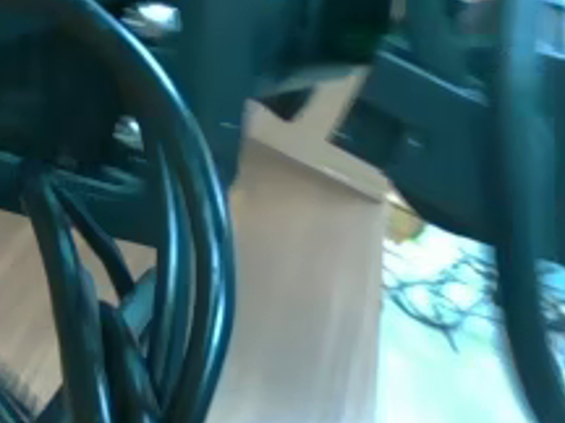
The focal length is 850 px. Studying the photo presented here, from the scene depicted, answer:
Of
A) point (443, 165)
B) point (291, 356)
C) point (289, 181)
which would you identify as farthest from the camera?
point (289, 181)

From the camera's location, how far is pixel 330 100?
83.3 centimetres

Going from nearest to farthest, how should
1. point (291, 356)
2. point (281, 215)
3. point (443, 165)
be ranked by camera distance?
point (443, 165) → point (291, 356) → point (281, 215)

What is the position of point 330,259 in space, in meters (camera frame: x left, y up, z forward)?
(-0.039, -0.042, 0.761)

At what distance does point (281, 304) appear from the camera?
68.2 centimetres

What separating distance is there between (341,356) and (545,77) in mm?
464

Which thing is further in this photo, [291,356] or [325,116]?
[325,116]

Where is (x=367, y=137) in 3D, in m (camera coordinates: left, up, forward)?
(-0.023, 0.021, 0.244)

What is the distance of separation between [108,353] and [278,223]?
67.8 cm

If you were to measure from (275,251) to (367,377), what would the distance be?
134 mm

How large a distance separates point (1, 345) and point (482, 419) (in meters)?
1.635

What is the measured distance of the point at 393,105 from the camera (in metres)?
0.235

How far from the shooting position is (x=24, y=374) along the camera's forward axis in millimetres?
507

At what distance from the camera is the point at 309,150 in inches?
34.05

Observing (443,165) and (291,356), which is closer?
(443,165)

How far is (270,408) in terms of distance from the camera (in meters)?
0.587

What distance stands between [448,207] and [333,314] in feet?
1.546

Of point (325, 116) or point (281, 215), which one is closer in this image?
point (281, 215)

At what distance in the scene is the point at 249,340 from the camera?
2.070ft

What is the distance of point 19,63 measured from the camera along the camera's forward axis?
0.138m

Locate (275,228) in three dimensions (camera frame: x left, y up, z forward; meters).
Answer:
(0.009, -0.015, 0.762)

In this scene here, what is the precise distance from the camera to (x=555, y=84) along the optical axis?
225 millimetres
